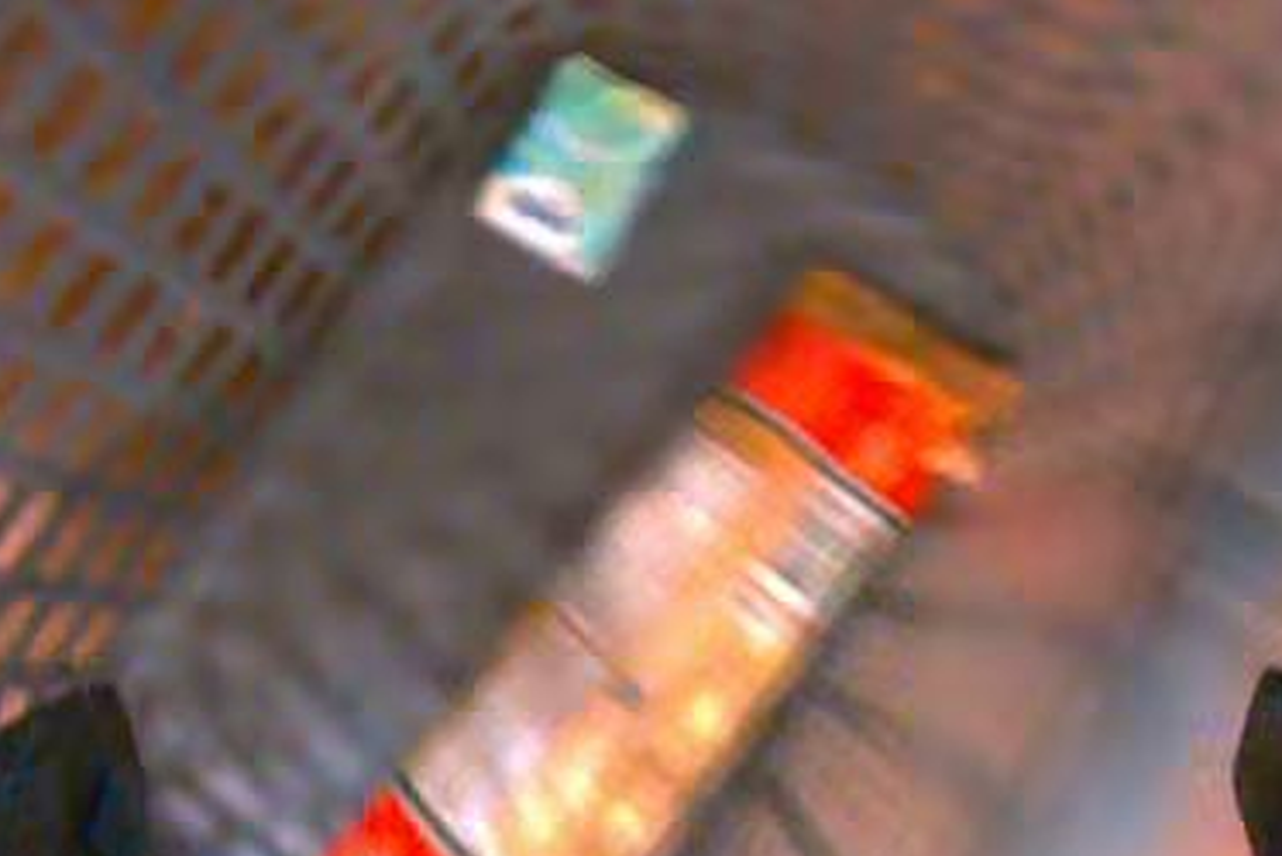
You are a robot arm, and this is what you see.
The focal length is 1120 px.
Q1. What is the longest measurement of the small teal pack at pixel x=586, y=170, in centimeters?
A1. roughly 7.8 centimeters

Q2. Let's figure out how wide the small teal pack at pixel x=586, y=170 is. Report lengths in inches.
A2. roughly 2.2 inches

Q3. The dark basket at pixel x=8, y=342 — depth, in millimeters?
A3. roughly 294 millimeters

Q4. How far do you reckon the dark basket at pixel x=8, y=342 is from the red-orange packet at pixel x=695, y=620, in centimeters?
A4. roughly 21.8 centimeters

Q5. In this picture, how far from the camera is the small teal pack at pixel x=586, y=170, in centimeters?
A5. roughly 42.4 centimeters

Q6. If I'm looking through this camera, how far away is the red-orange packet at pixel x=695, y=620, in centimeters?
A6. roughly 37.1 centimeters

